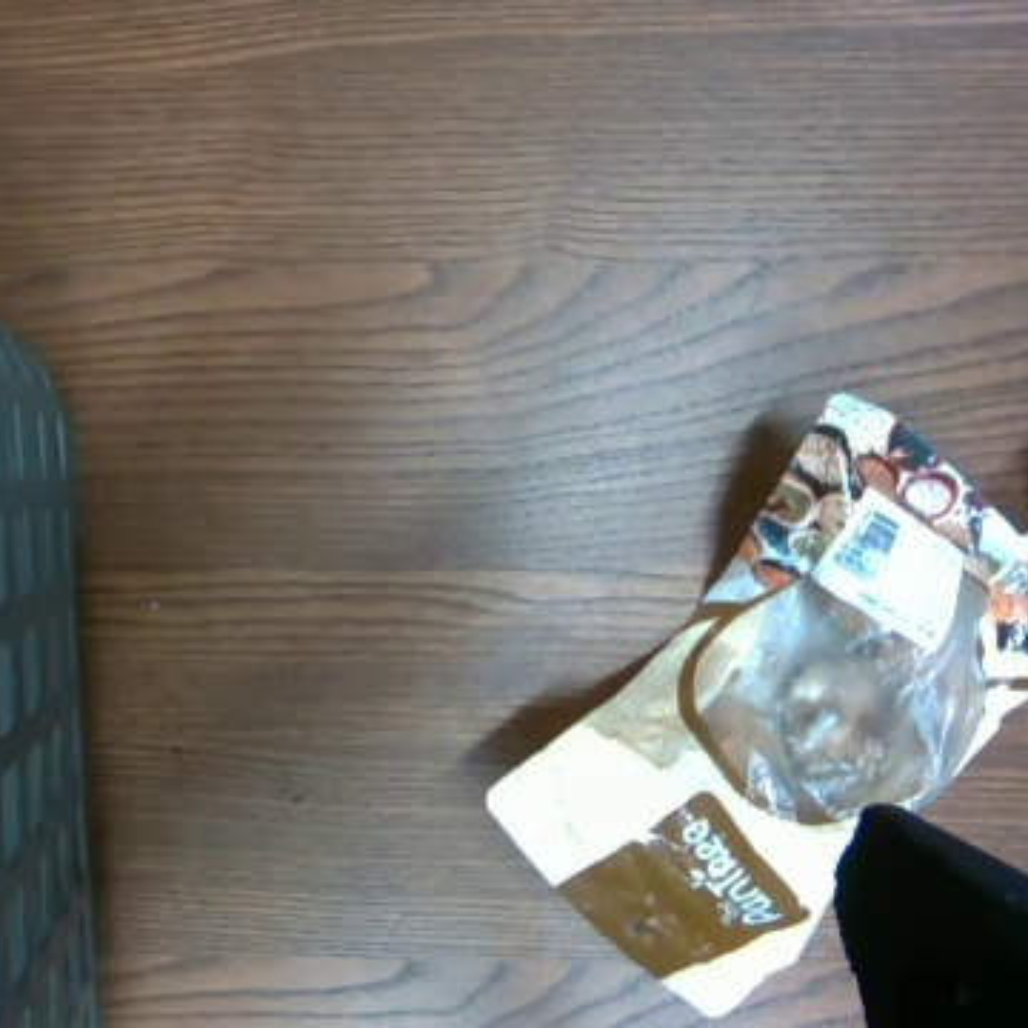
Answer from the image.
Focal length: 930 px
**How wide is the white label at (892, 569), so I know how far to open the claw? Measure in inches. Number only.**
1.9

